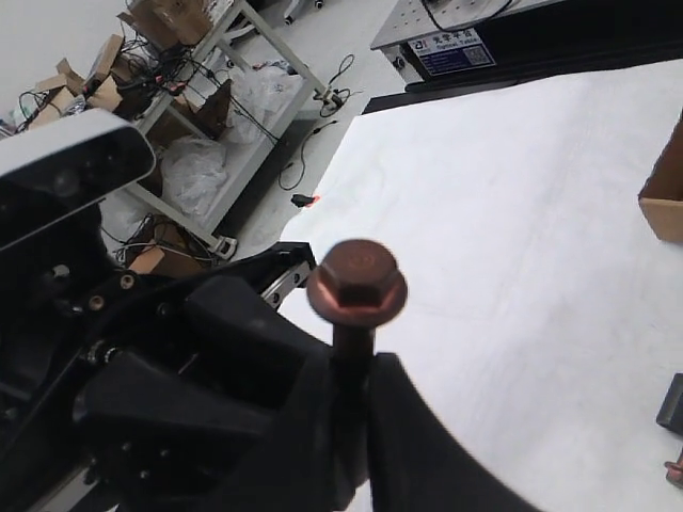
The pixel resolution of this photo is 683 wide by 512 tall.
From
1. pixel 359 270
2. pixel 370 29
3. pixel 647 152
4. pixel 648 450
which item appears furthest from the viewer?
pixel 370 29

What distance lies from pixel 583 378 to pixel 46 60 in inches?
122.81

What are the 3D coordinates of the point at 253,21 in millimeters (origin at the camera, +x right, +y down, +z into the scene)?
(-356, -787, 1967)

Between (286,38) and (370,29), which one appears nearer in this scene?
(370,29)

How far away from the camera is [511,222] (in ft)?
1.556

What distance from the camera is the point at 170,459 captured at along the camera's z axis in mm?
136

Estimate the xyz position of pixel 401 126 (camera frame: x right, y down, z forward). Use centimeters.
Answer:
(6.8, -13.6, 67.2)

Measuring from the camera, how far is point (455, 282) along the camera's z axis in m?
0.478

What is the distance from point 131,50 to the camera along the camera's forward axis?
1987mm

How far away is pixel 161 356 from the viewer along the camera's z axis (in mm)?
159

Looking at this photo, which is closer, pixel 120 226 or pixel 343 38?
pixel 120 226

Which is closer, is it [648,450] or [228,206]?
[648,450]

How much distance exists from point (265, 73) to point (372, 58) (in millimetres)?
456

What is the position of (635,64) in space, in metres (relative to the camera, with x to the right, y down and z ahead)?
(0.267, -0.157, 0.493)

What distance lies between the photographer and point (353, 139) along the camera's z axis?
729 millimetres

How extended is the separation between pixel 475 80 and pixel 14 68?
285.4 cm

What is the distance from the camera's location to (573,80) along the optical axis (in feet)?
1.707

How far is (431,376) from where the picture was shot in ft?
1.446

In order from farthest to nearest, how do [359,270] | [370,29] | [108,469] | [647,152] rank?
[370,29]
[647,152]
[108,469]
[359,270]

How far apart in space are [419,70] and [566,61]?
22.4 cm

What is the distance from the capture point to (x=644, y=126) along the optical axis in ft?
1.441

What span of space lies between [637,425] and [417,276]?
0.229m

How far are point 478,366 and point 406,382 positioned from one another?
339 millimetres
